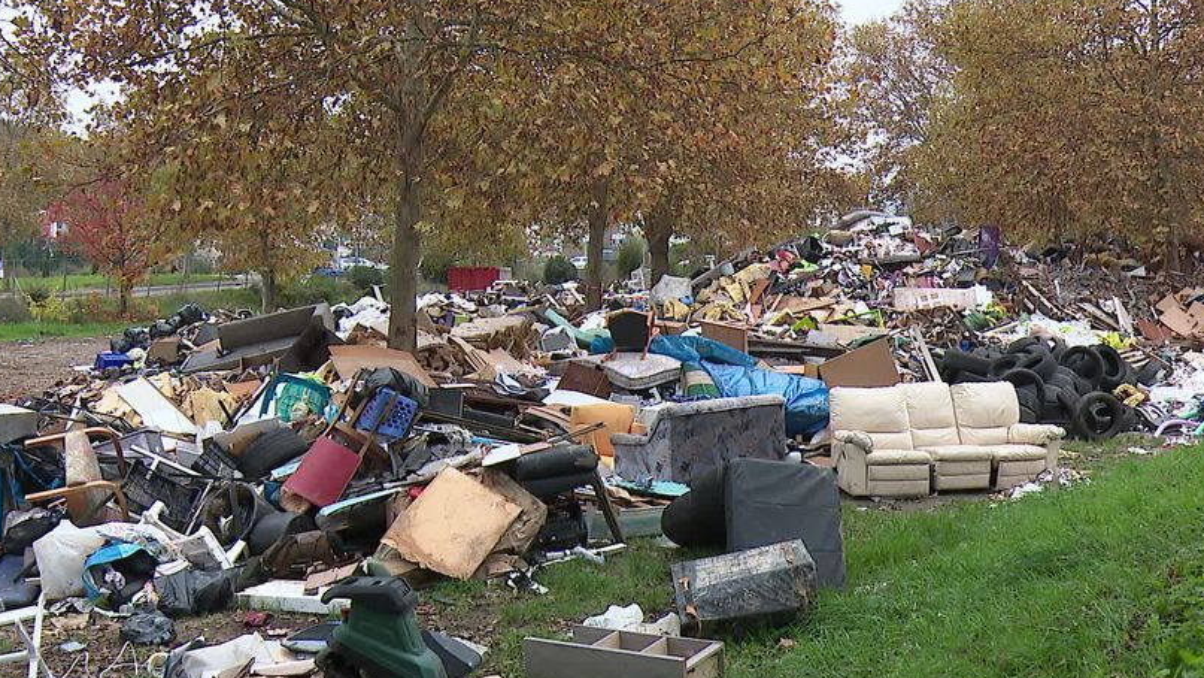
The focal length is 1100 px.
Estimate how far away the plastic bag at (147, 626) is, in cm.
622.3
